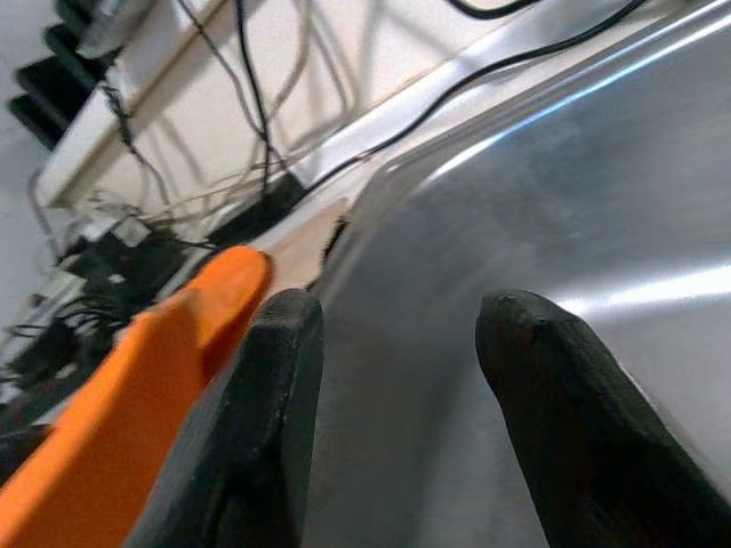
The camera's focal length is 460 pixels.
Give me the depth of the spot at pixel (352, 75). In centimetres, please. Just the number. 44.9
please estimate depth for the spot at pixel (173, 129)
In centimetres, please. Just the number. 57.0
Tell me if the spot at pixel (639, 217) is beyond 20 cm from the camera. Yep.
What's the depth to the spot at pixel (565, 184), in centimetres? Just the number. 31.8
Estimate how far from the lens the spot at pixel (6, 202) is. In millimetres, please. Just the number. 763
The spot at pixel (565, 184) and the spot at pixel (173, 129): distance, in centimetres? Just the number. 47.2
